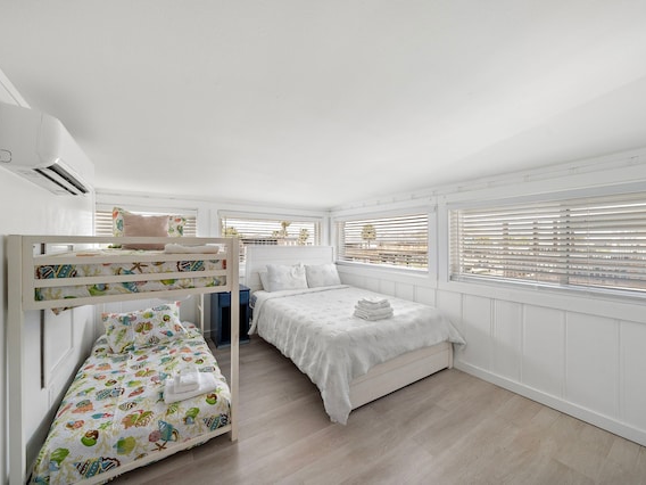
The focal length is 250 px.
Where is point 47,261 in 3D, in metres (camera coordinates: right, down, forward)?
(-1.40, 0.09, 1.19)

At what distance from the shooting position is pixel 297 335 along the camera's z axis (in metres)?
2.46

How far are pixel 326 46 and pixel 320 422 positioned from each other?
235 cm

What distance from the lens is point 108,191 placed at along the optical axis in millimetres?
3087

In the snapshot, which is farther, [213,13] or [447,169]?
[447,169]

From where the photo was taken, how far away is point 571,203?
7.31 feet

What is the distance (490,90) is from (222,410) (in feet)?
8.05

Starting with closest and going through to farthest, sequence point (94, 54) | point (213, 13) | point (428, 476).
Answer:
point (213, 13) < point (94, 54) < point (428, 476)

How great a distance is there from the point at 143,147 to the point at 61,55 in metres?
0.96

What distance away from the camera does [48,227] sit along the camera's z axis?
1.52 m

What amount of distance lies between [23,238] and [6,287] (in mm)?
239

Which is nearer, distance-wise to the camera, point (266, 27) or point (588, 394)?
point (266, 27)

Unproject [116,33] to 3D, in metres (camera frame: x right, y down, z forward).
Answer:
(-0.71, -0.71, 0.81)

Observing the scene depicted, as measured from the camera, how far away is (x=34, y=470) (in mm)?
1200

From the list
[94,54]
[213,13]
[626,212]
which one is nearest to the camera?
[213,13]

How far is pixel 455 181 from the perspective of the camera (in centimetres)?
285

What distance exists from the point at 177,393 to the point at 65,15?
6.42 ft

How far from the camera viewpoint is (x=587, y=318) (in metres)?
2.10

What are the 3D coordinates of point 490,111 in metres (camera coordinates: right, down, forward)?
(0.88, -0.70, 1.36)

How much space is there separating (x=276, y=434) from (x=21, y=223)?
6.62 ft

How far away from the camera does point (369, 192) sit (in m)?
3.55

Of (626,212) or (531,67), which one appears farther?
(626,212)

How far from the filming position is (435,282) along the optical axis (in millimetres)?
3103
